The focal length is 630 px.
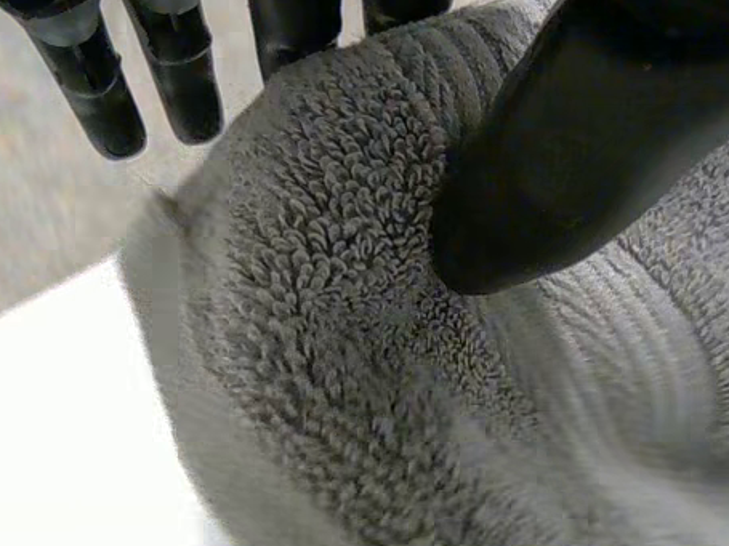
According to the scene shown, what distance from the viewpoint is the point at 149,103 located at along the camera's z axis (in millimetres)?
657

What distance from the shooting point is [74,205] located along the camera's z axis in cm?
64.9

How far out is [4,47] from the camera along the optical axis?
591 mm

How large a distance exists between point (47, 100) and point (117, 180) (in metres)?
0.095

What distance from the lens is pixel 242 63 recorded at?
0.696 m

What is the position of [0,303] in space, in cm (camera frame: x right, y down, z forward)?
(-36.4, 3.1, 63.7)

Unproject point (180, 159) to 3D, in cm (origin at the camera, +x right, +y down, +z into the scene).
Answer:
(-19.6, -12.1, 68.7)

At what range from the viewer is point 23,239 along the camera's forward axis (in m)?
0.634

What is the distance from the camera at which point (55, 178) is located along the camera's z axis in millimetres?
636

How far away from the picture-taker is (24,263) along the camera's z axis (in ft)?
2.099

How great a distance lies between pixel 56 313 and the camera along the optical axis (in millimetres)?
588

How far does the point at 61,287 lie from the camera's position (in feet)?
2.126

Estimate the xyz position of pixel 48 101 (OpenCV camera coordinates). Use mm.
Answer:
(-300, -162, 617)
